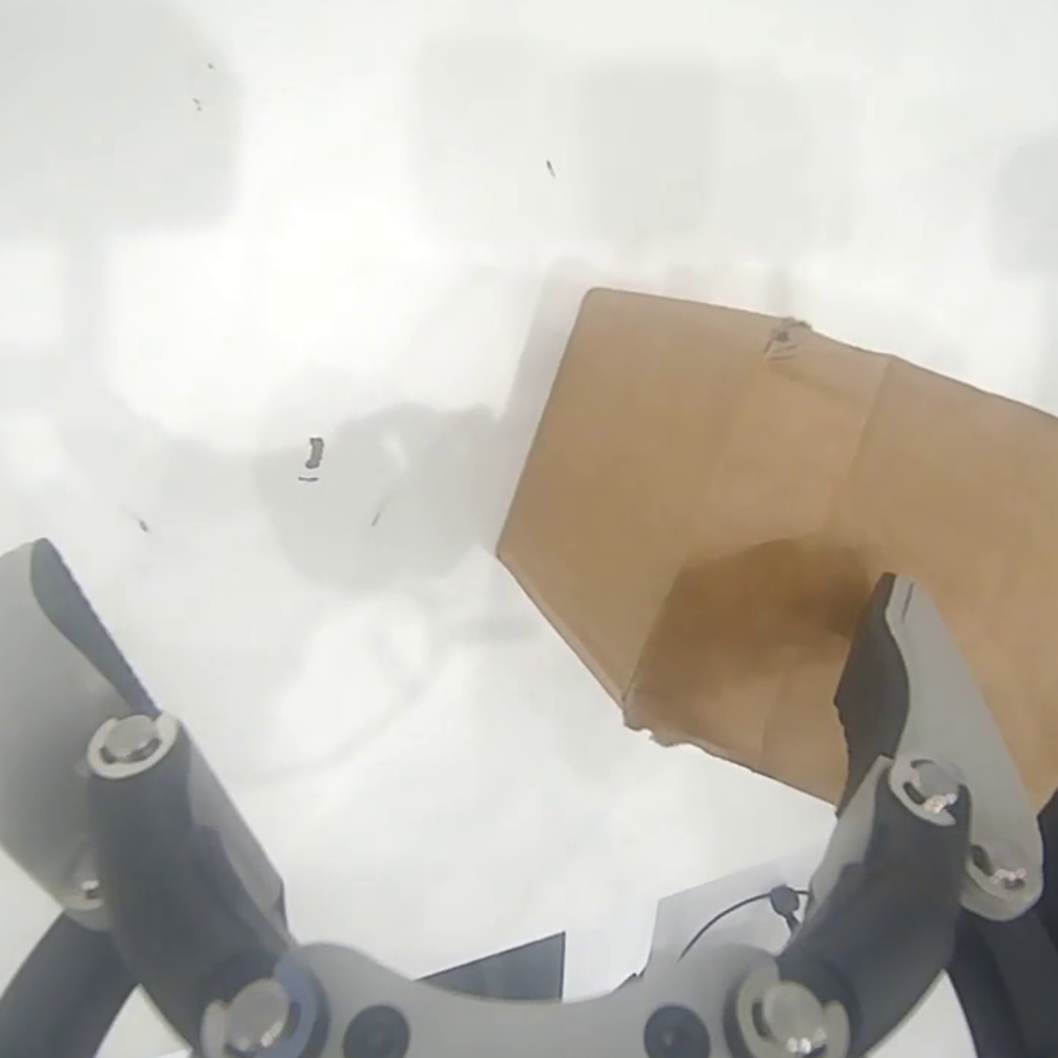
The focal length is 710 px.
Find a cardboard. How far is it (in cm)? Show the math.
Pixel: (726, 475)
Opposite edges: (780, 780), (929, 373)
Span in the image = √((929 - 780)² + (780 - 373)²) = 433 px
Actual span ≈ 7.9 cm
Depth = focal length · actual span / span in the image = 710 · 7.9 / 433 = 13.0 cm
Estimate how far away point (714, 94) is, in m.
0.177
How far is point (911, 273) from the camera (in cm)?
21.9
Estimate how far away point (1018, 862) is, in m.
0.078
